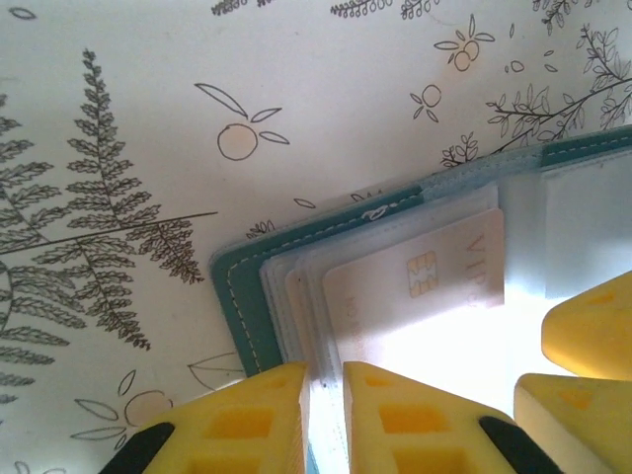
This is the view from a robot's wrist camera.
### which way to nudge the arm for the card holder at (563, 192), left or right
right

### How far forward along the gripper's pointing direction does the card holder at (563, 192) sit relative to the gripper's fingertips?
approx. 4.4 centimeters

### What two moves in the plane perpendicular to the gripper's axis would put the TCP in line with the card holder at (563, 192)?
right by 7.4 centimeters, up by 3.3 centimeters

